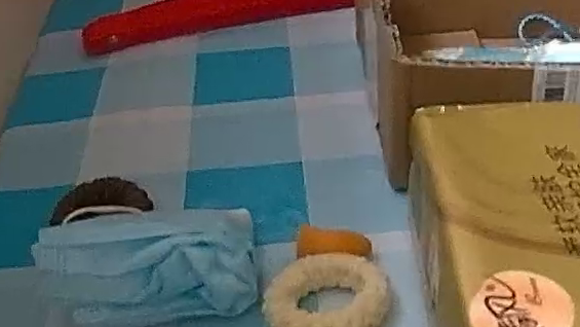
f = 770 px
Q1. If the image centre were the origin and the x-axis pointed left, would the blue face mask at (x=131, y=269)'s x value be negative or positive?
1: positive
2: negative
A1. 1

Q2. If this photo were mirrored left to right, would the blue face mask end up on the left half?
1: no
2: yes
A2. 1

